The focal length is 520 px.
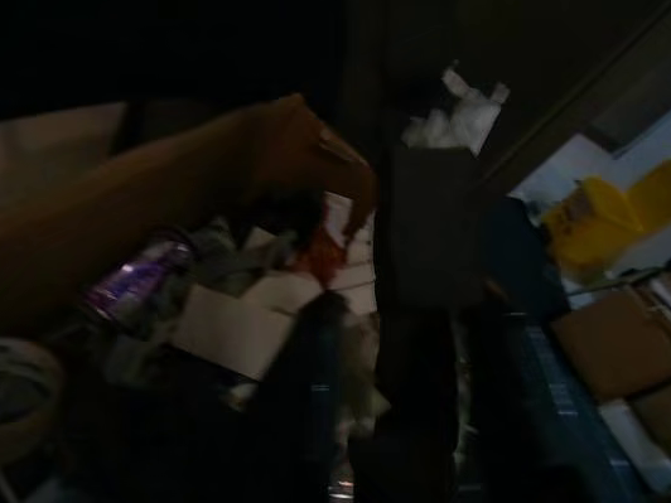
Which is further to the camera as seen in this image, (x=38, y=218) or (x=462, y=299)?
(x=38, y=218)

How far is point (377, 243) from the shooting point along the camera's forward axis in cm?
9.4

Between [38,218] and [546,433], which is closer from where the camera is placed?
[546,433]

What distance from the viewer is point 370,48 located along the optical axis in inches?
21.83

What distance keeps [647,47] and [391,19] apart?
33.1 centimetres

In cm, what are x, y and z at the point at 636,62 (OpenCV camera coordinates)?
(37.7, -23.7, 61.6)

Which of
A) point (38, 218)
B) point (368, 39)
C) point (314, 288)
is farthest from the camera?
point (368, 39)

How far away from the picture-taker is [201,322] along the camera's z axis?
0.332 metres

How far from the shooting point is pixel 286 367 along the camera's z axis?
80 mm

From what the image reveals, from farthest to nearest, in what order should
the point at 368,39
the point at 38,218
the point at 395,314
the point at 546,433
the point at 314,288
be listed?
the point at 368,39 > the point at 314,288 > the point at 38,218 > the point at 395,314 > the point at 546,433

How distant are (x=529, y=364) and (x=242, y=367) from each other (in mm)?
262

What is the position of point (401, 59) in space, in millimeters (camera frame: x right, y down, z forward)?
(74, -214, 566)

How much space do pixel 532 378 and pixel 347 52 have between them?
0.541 meters

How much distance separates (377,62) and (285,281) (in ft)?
1.038

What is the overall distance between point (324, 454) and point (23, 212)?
26.2 cm

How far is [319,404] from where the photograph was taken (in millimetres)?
74

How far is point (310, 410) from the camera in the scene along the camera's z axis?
73mm

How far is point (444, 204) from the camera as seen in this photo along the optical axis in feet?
0.289

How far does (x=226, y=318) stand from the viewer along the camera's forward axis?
1.085 feet

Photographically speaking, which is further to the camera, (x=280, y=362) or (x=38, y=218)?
(x=38, y=218)

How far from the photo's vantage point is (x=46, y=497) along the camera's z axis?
0.970ft

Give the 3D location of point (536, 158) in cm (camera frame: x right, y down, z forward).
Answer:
(28.8, -13.4, 71.8)
